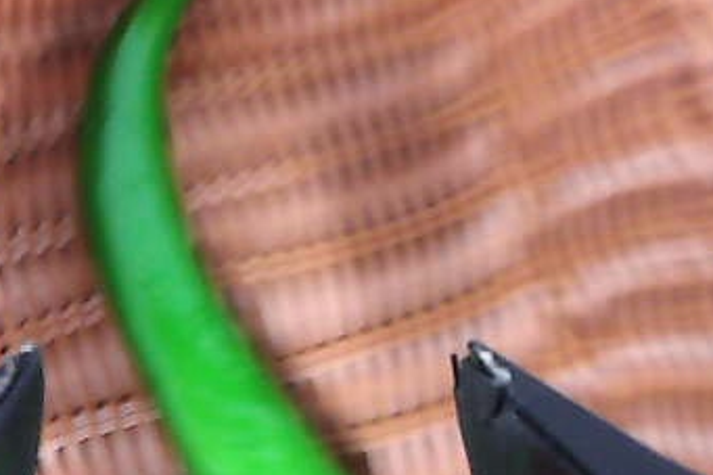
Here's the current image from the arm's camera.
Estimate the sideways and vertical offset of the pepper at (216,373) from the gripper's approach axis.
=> 0.8cm left, 3.3cm down
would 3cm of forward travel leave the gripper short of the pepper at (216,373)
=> yes
